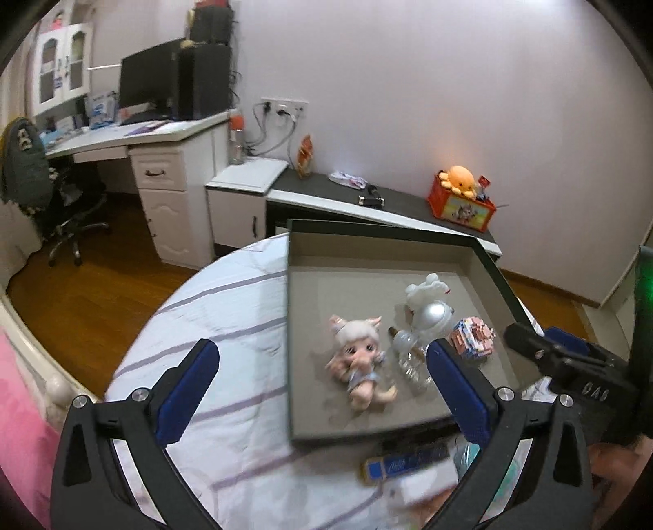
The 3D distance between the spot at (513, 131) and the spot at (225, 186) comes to 1538mm.
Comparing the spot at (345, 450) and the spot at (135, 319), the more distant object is the spot at (135, 319).
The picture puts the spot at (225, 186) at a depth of 1032mm.
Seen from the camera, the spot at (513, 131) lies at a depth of 917mm.
